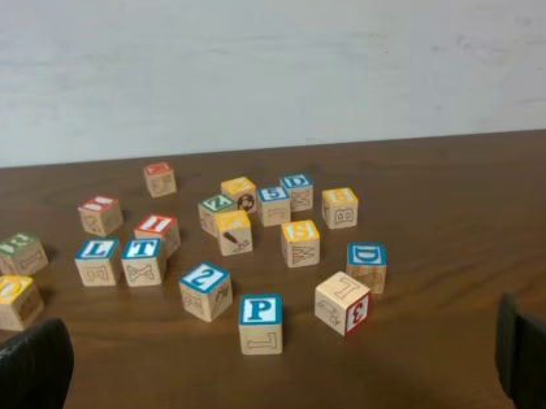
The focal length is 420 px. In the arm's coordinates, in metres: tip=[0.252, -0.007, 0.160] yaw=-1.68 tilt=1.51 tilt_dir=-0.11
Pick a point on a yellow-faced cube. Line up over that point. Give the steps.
Yellow-faced cube: pixel (300, 233)
Going straight down, the gripper lands: below the picture
Gap right in the picture ≈ 0.011 m
Gap up in the picture ≈ 0.257 m
Picture right, in the arm's axes = (cos(yaw), sin(yaw)) = (cos(-1.68), sin(-1.68)) = (-0.109, -0.994)
Picture up, in the arm's axes = (-sin(yaw), cos(yaw)) = (0.994, -0.109)
Move = gap right × picture right + gap up × picture up = 0.011 × (-0.109, -0.994) + 0.257 × (0.994, -0.109) = (0.254, -0.039) m
New position = tip + move = (0.252, -0.007) + (0.254, -0.039) = (0.506, -0.046) m
Distance to move = √(0.254² + (-0.039)²) = 0.257 m
Lined up to begin with (within 0.02 m)? 0.257 ≥ 0.02, so no
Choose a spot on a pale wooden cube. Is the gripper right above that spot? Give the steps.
Pale wooden cube: pixel (12, 304)
Going straight down, the gripper lands: below the picture
Gap right in the picture ≈ -0.208 m
Gap up in the picture ≈ 0.172 m
Picture right, in the arm's axes = (cos(yaw), sin(yaw)) = (cos(-1.68), sin(-1.68)) = (-0.109, -0.994)
Picture up, in the arm's axes = (-sin(yaw), cos(yaw)) = (0.994, -0.109)
Move = gap right × picture right + gap up × picture up = -0.208 × (-0.109, -0.994) + 0.172 × (0.994, -0.109) = (0.194, 0.188) m
New position = tip + move = (0.252, -0.007) + (0.194, 0.188) = (0.446, 0.181) m
Distance to move = √(0.194² + 0.188²) = 0.270 m
Lined up (within 0.02 m)? 0.270 ≥ 0.02, so no
